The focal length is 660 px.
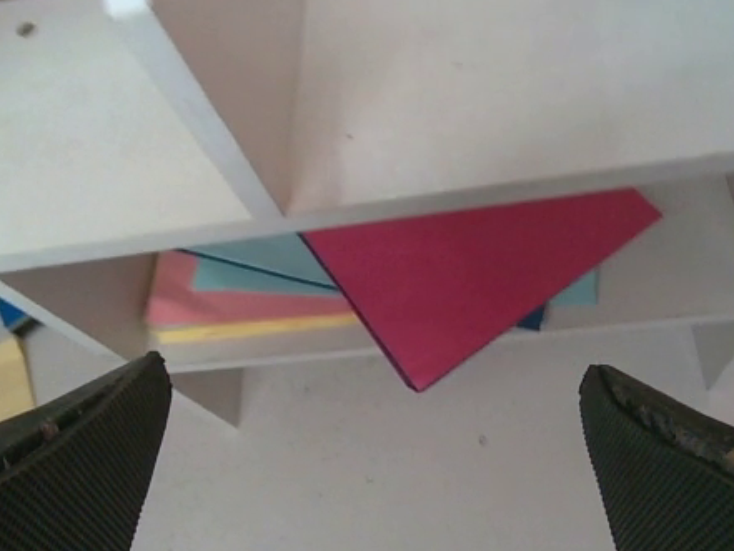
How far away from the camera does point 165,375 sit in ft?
0.491

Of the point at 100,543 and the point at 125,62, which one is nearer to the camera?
the point at 100,543

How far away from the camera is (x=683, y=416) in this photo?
0.107 meters

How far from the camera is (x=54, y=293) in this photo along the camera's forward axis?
0.965ft

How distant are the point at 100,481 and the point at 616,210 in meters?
0.276

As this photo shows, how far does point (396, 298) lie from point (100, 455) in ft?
0.718

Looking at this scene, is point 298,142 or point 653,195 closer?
point 298,142

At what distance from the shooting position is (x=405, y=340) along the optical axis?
31.3 cm

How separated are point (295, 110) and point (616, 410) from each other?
0.162 m

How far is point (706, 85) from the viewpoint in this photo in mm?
206

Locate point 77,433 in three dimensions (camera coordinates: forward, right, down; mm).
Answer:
(106, -47, 26)

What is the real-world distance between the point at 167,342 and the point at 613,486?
0.280 metres

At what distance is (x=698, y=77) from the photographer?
208 millimetres

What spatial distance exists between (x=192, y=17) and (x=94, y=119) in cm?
12.1

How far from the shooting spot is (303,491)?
43.1cm

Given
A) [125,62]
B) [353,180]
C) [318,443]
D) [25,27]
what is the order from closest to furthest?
[353,180] < [125,62] < [25,27] < [318,443]

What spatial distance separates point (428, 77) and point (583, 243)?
0.129 metres

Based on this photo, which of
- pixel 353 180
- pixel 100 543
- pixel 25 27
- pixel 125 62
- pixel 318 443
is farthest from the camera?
pixel 318 443

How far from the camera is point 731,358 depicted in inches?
13.66

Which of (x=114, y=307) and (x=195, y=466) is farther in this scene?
(x=195, y=466)

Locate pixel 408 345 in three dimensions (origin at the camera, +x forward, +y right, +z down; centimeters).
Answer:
(31.1, 2.0, 3.3)

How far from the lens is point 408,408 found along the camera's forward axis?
440 mm

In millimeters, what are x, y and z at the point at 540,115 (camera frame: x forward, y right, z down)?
(216, 57, -52)
